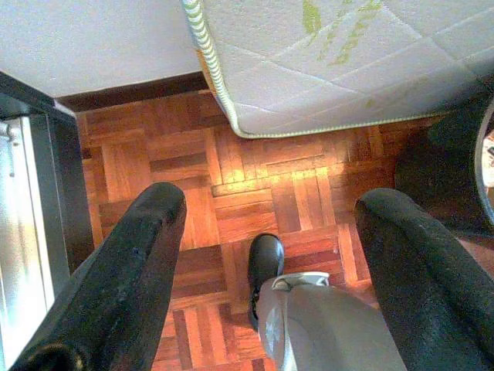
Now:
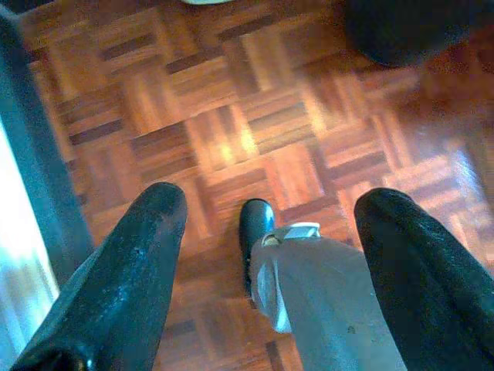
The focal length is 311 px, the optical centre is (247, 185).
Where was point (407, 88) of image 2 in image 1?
hidden
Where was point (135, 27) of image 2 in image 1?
[189, 144]
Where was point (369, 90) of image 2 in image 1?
hidden
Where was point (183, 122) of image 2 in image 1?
[220, 248]
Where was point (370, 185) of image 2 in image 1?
hidden
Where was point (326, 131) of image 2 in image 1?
[358, 283]
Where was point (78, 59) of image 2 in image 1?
[128, 164]
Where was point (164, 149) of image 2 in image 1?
[197, 270]
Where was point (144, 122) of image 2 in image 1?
[182, 240]
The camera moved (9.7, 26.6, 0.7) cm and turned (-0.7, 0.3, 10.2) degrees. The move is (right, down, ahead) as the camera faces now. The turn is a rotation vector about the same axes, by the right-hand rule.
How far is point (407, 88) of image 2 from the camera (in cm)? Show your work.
Match in image 1: hidden, so can't triangulate
Estimated depth ≈ 64.3 cm
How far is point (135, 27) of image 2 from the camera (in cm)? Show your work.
Match in image 1: (189, 144)
Lens distortion: small
Without the rotation = (189, 144) rotated by (0.7, -0.3, -10.2) degrees = (181, 151)
Disparity in y = 151 - 27 = 124 px
Pixels from centre = 151 - 185 = -34 px
Depth = (focal length · move down - pixels from centre · move ahead) / disparity = (311 · 26.6 - (-34) · 0.7) / 124 = (8272.6 - (-23.8)) / 124 = 8296.4 / 124 = 66.9 cm
